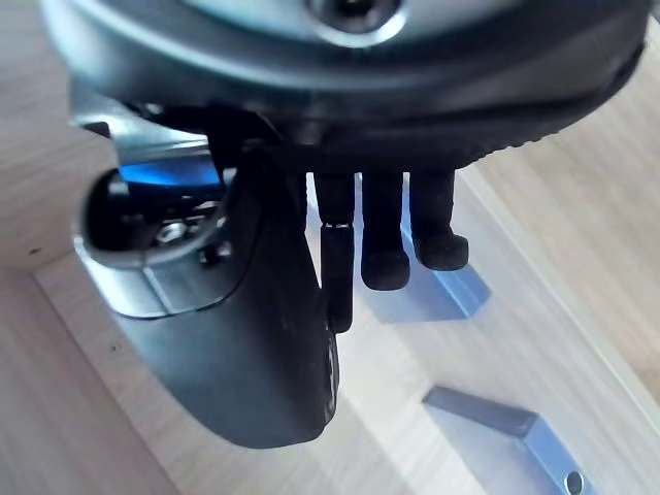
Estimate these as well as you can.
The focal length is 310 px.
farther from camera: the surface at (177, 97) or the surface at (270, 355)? It would be the surface at (270, 355).
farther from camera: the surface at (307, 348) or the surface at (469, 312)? It would be the surface at (469, 312).
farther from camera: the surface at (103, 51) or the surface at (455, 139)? It would be the surface at (455, 139).
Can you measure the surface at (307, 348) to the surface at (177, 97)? ~2.3 inches
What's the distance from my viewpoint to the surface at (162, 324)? About 2.2 inches.
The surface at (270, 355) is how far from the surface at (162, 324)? approx 0.9 inches
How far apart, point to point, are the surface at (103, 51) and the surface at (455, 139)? Somewhere around 2.3 inches.
